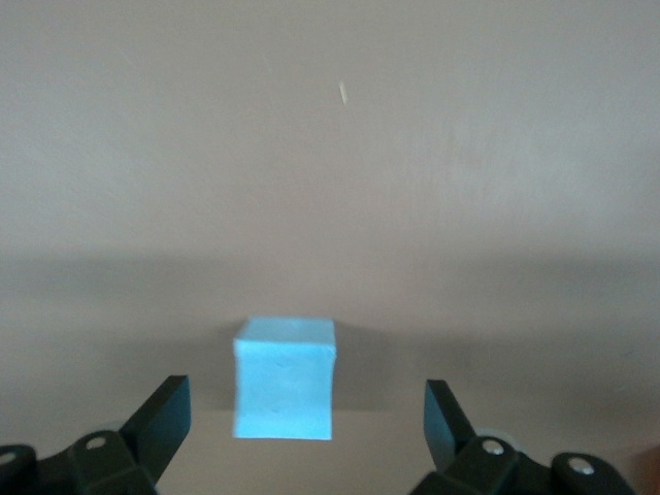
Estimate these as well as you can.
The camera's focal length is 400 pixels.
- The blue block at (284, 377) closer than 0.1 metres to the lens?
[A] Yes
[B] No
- B
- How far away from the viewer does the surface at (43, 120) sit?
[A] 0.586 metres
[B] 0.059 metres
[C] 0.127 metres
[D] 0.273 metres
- D
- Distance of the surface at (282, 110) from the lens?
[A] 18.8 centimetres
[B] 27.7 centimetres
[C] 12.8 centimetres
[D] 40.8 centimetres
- B
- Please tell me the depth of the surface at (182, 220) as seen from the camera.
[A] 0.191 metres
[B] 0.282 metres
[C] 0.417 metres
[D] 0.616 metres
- B
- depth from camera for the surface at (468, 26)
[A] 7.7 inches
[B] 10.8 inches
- B
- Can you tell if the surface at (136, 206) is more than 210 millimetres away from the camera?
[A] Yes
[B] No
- A
